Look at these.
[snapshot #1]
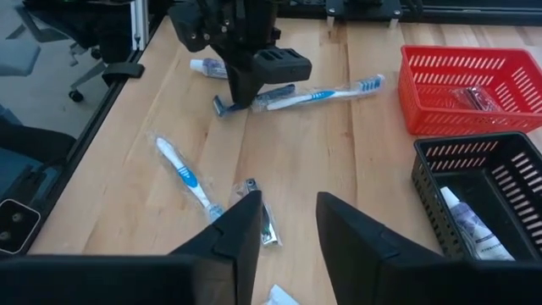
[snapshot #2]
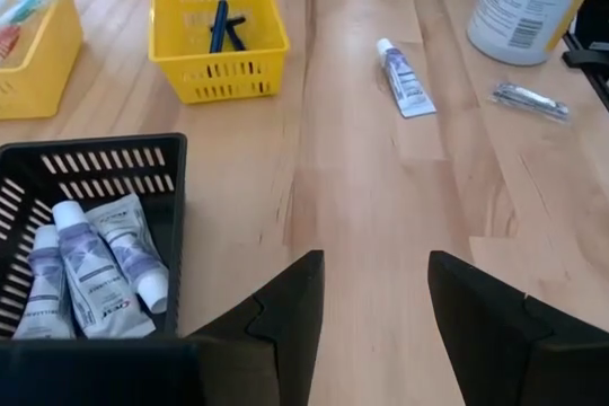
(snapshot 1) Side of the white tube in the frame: right.
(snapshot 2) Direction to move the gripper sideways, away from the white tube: right.
